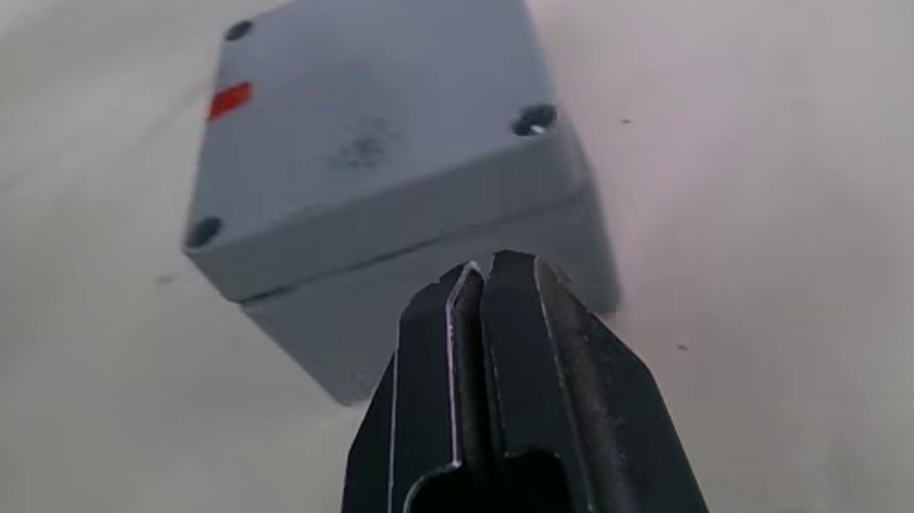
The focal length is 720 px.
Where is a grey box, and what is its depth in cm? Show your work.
Pixel: (388, 142)
Opposite edges: (186, 249), (559, 114)
Size in the image = √((559 − 186)² + (249 − 114)²) = 397 px
Actual size ≈ 6.9 cm
Depth = focal length × actual size ÷ size in the image = 720 × 6.9 ÷ 397 = 12.5 cm
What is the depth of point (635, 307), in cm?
15.6
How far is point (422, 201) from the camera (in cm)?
12.1
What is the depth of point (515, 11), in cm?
13.7
